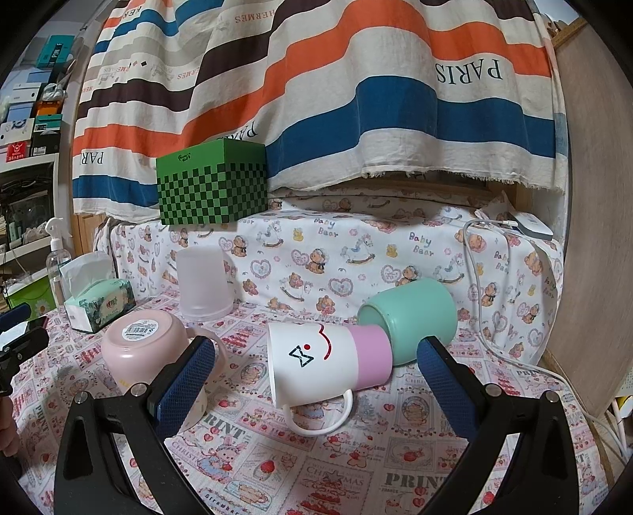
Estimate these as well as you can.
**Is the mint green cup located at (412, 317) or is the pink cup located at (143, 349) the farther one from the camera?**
The mint green cup

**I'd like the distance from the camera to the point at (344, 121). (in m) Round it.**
0.29 m

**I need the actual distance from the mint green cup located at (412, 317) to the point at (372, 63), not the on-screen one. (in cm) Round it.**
28 cm

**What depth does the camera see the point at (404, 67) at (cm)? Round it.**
19 cm

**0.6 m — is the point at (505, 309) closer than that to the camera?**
Yes

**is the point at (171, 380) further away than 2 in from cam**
Yes

